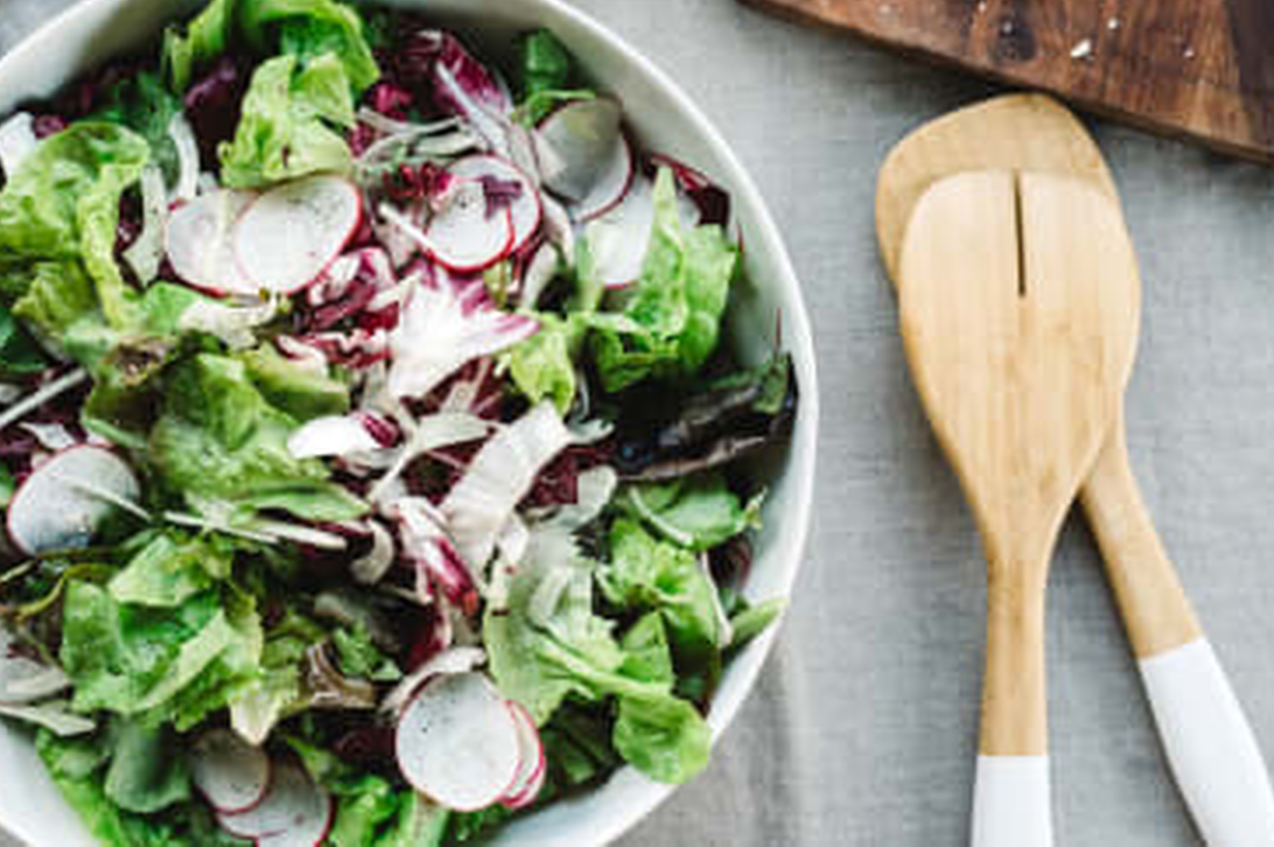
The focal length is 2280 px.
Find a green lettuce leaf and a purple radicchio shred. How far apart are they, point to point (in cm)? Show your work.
Green lettuce leaf: pixel (670, 302), depth ≈ 61.4 cm
Purple radicchio shred: pixel (446, 71), depth ≈ 64.6 cm
Difference in the image plane ≈ 9.0 cm
Depth difference = 64.6 - 61.4 = 3.2 cm
Straight-line distance = √(difference in the image plane² + depth difference²) = √(9.0² + 3.2²) = 9.6 cm
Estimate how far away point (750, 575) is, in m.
0.63
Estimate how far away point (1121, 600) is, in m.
0.71
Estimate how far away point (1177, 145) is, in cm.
72.8
